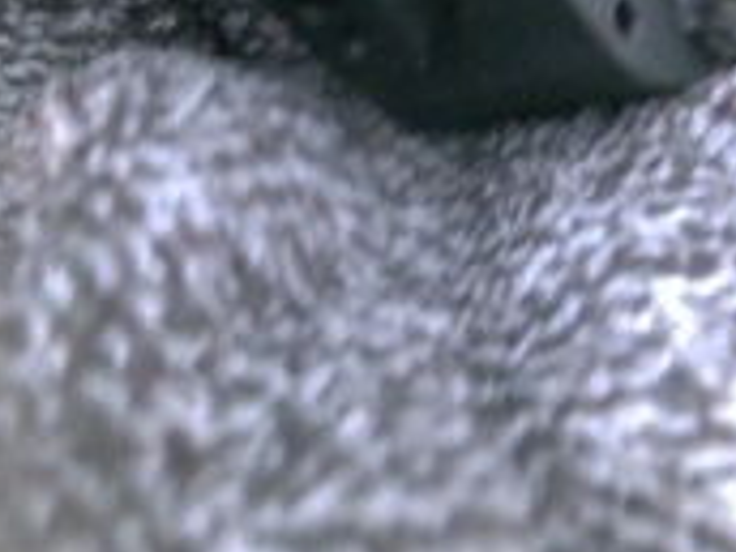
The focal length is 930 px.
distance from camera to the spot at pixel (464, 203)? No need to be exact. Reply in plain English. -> Seen from the camera, the spot at pixel (464, 203) lies at a depth of 6 cm.
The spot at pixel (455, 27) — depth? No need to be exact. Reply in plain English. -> In this image, the depth of the spot at pixel (455, 27) is roughly 6 cm.
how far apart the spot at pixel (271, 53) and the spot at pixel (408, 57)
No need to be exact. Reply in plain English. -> The spot at pixel (271, 53) and the spot at pixel (408, 57) sit about 1 cm from each other.
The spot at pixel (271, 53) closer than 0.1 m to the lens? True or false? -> True.
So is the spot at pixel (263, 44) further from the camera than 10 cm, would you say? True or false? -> False.
